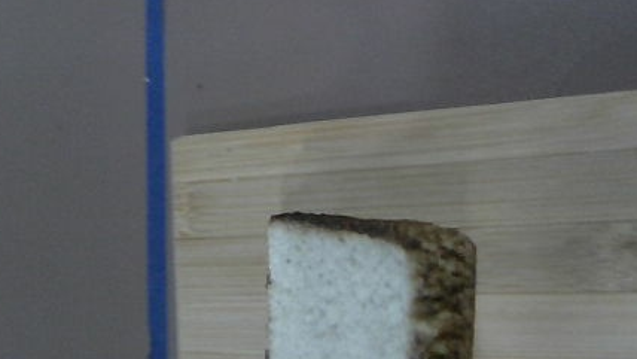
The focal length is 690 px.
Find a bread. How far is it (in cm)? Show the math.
Position in the image: (369, 297)
Edge pixels: (270, 340), (473, 344)
Span in the image = √((473 − 270)² + (344 − 340)²) = 203 px
Physical span ≈ 5.1 cm
Distance = focal length × physical span / span in the image = 690 × 5.1 / 203 = 17.3 cm
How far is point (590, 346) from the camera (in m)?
0.229
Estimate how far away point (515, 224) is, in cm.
24.1
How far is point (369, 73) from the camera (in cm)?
28.0
